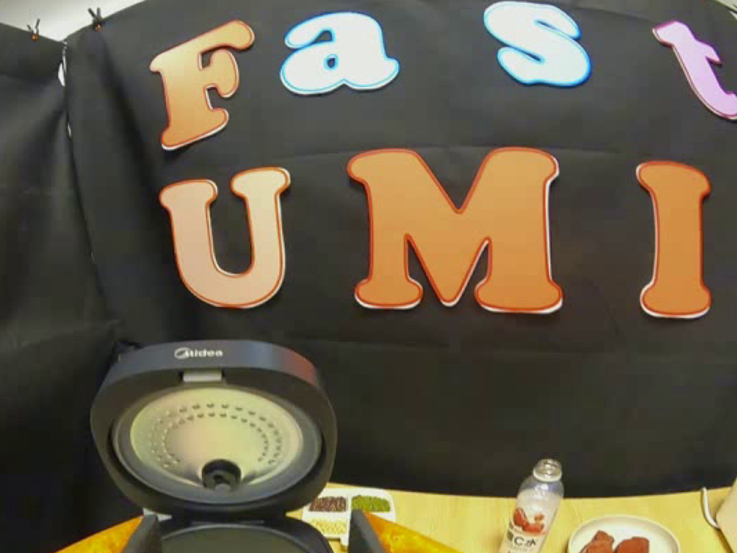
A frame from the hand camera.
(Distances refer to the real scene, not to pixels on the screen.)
> Distance, the point at 210,291 to the point at 530,338?
66.9 centimeters
> Find the distance between the point at 68,257 and the camera.
91.6 centimeters
> Now find how far the point at 286,158 is from the point at 49,506.
103.1 centimeters
> What's the straight distance from the point at 68,257 over to the point at 530,132?
106.4 centimeters
> Measured from the camera, is the point at 210,291 farther than the point at 463,387?
Yes
> Give the depth of the point at 530,338 relative to the camera.
70.0 centimeters
